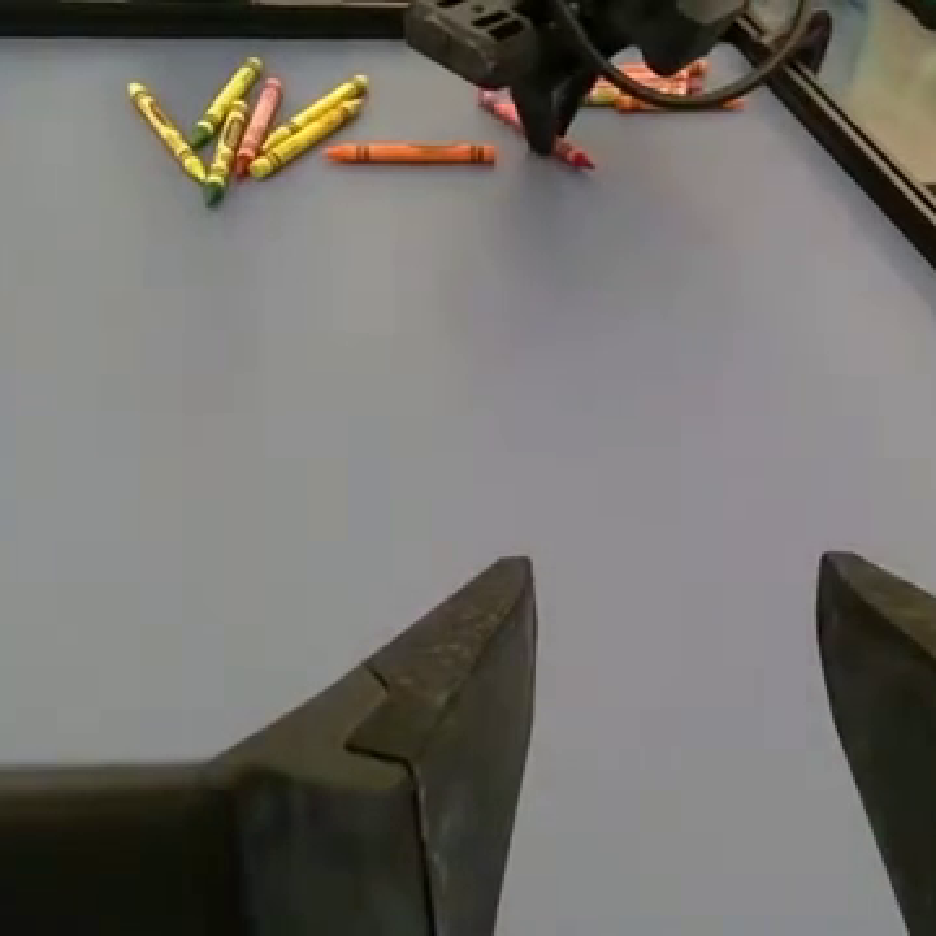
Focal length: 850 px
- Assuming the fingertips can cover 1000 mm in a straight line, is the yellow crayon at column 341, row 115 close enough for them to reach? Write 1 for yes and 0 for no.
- 1
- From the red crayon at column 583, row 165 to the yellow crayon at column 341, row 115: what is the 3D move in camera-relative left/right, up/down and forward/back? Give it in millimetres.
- 133 mm to the left, 22 mm up, 17 mm back.
